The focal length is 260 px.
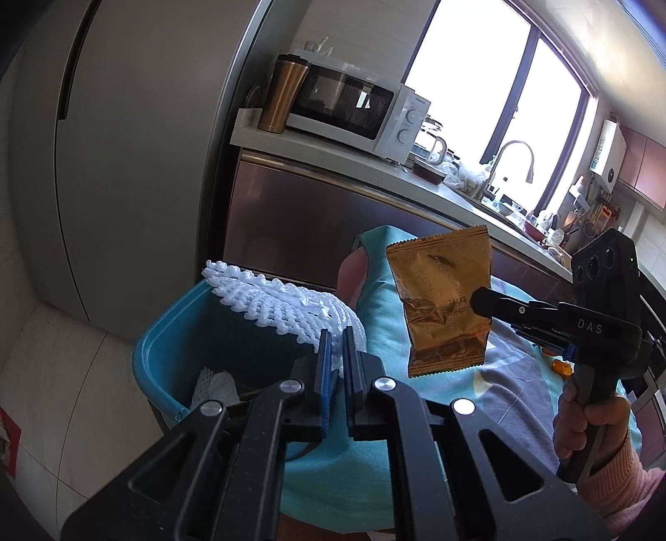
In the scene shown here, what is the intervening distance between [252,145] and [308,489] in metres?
0.595

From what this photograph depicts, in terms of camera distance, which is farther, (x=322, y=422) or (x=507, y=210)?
(x=507, y=210)

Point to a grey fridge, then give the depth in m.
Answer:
(125, 167), 0.387 m

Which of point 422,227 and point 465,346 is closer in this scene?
point 465,346

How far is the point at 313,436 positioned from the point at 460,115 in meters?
1.514

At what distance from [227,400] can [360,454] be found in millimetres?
229

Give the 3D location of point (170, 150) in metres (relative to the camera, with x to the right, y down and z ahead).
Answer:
(-0.331, -0.241, 0.397)

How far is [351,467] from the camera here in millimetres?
134

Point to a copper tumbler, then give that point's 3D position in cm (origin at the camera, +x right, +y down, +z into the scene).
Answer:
(283, 96), at (-12.1, -40.7, 49.3)

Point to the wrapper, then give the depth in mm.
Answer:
(441, 291), 181 mm

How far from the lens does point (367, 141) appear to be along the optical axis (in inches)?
27.07

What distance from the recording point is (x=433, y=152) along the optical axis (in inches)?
37.22

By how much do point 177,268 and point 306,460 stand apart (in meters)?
0.572

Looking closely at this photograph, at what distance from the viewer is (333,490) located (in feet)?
0.401

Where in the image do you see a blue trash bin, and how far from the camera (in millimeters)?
[167,358], 233 millimeters

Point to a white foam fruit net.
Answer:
(283, 304)

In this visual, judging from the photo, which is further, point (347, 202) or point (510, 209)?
point (510, 209)

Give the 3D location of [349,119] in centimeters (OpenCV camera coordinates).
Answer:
(4.2, -44.1, 66.0)

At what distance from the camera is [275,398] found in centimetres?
7.3

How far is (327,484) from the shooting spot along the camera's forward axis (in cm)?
12.6

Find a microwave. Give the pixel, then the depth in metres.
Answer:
(350,112), 0.648 metres

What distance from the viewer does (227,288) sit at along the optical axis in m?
0.141

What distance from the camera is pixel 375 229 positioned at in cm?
52.7
